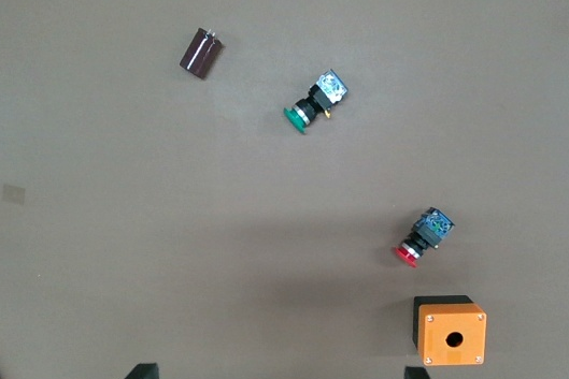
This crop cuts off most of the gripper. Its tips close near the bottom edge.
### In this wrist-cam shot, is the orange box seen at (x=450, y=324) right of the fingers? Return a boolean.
True

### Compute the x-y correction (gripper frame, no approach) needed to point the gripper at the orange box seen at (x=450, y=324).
Right 18.6 cm / down 10.8 cm

